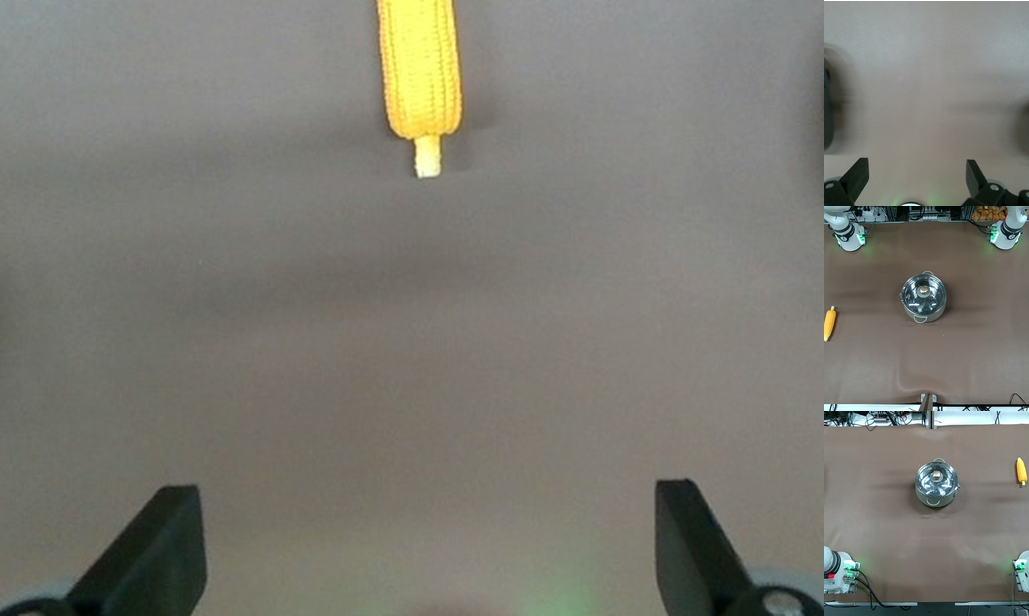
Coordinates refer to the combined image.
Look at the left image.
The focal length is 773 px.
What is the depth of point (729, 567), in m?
0.116
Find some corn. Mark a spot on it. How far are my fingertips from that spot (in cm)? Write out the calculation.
Where the fingertips would meet: pixel (431, 491), depth ≈ 16.4 cm
Corn: pixel (418, 3), depth ≈ 48.7 cm
Ahead = object depth - fingertip depth = 48.7 - 16.4 = 32.3 cm
Right of the fingertips ≈ -2.9 cm
Down from the fingertips ≈ -19.2 cm
Straight-line distance = √(ahead² + right² + down²) = √(32.3² + (-2.9)² + (-19.2)²) = 37.7 cm
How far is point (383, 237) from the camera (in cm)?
57.2
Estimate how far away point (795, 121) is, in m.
0.541
